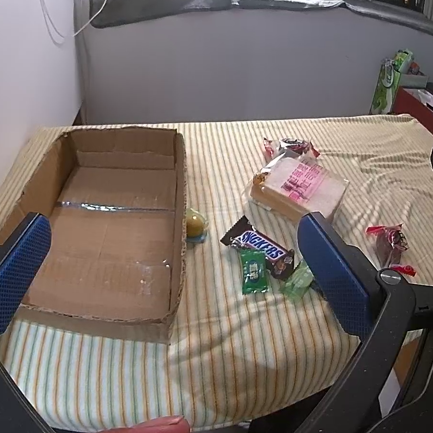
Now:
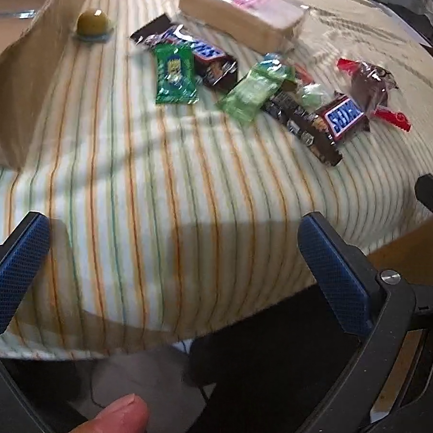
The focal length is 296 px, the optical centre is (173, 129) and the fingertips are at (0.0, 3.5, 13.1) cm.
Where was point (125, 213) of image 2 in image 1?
[229, 362]
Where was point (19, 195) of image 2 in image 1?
[171, 357]
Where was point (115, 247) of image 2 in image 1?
[224, 379]
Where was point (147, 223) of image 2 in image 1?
[240, 366]
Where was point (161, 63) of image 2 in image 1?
[245, 266]
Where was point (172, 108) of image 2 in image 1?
[252, 296]
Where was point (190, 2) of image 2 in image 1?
[259, 193]
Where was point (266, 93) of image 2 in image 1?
[311, 278]
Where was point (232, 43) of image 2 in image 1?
[290, 225]
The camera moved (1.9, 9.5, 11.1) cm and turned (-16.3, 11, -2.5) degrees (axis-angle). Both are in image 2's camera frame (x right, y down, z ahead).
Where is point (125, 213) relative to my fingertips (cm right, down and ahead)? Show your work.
Match in image 1: (229, 362)
Lens distortion: too large to triangulate
Depth by eye ~ 12.2 cm
Right of the camera ~ -2.1 cm
Down from the camera ~ 3.6 cm
Offset = (right, down, depth) - fingertips = (-2.1, 3.6, 12.2) - (0.0, 3.5, 13.1) = (-2.1, 0.1, -0.9) cm
Between the fingers? maybe
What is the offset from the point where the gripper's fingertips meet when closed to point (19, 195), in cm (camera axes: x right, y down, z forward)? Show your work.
Match in image 1: (171, 357)
Lens distortion: too large to triangulate
Depth by eye ~ 11.5 cm
Right of the camera ~ -6.7 cm
Down from the camera ~ 2.9 cm
Offset = (right, down, depth) - fingertips = (-6.7, 2.9, 11.5) - (0.0, 3.5, 13.1) = (-6.7, -0.6, -1.6) cm
Between the fingers? no
